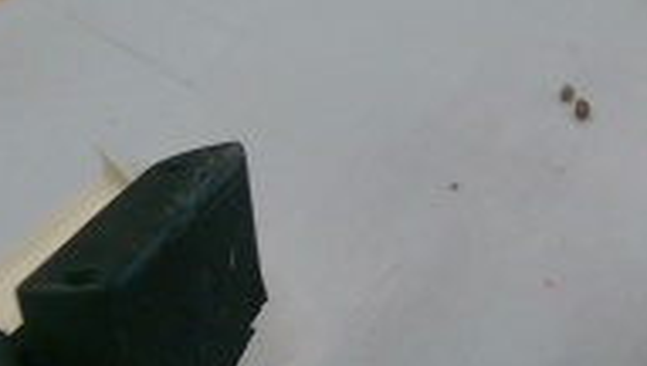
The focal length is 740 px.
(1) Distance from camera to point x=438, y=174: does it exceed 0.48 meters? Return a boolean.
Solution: False
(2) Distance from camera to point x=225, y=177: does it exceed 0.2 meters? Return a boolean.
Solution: False
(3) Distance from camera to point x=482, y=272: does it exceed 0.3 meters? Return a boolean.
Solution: False
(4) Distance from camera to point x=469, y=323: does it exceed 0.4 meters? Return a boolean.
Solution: False
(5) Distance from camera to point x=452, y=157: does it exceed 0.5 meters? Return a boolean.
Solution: False
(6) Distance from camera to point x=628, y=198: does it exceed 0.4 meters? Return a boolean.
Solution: False
